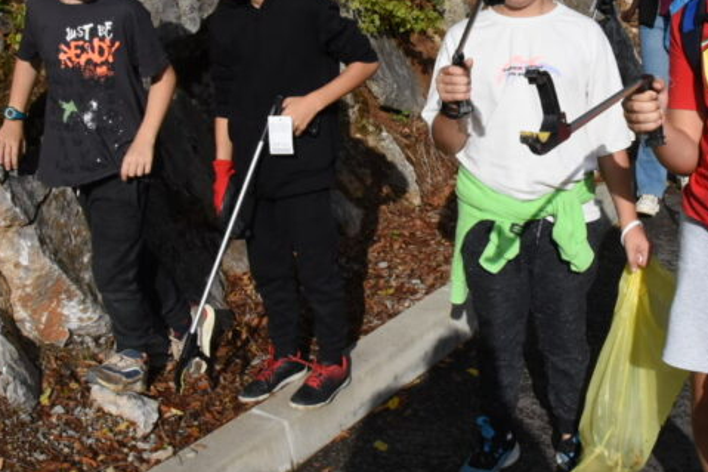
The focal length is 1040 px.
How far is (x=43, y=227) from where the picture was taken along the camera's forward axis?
4.25 metres

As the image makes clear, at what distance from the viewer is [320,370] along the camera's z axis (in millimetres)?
3941

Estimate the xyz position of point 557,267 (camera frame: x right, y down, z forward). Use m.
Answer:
(0.65, 0.10, 3.27)

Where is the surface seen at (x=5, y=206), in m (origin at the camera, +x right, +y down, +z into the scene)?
(-1.31, -0.12, 4.15)

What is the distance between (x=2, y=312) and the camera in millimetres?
4099

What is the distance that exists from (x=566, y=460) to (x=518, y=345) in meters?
0.49

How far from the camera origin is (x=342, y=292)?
3.91 m

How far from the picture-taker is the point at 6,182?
4.16 m

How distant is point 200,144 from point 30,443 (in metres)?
1.70

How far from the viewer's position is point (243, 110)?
3784 mm

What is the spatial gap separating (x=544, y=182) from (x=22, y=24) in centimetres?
253

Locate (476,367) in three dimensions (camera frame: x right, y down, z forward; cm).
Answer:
(53, 56, 446)

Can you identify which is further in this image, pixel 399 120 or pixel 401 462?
pixel 399 120

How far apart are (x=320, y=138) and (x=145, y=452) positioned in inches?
48.7

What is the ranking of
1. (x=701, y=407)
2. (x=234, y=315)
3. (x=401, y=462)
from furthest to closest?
(x=234, y=315) > (x=401, y=462) > (x=701, y=407)

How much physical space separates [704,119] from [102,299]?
97.5 inches

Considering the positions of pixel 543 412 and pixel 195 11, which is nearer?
pixel 543 412

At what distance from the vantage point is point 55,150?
3.84m

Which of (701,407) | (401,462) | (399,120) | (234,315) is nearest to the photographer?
(701,407)

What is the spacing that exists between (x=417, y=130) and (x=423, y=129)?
55 mm

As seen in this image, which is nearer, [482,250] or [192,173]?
[482,250]

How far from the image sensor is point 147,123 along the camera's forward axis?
3778mm

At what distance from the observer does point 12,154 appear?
394cm
